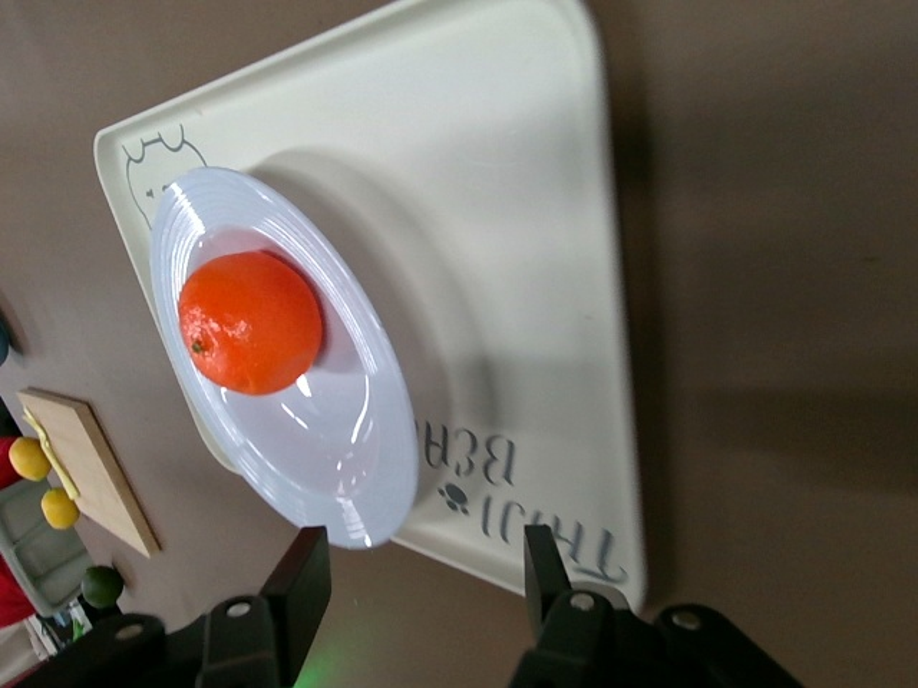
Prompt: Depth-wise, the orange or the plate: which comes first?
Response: orange

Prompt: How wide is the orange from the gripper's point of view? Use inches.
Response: 2.8

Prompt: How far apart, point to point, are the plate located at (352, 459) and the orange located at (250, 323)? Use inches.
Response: 4.3

